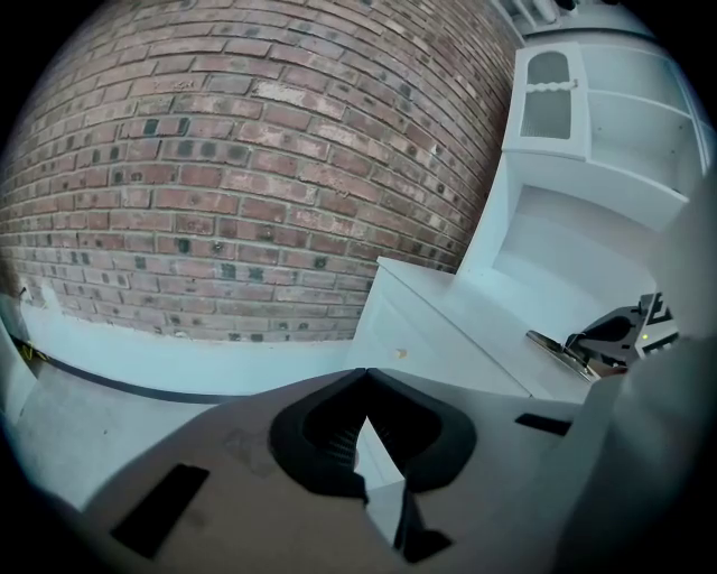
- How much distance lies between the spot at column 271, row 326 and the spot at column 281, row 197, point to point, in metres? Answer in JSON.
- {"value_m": 0.403}
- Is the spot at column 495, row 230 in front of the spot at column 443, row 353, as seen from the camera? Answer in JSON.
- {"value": false}
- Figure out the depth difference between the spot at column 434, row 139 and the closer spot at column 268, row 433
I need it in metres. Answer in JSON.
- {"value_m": 0.383}
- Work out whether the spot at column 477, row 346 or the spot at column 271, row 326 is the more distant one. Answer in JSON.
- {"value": "spot at column 271, row 326"}
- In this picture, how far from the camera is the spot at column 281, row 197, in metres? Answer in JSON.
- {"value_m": 0.364}
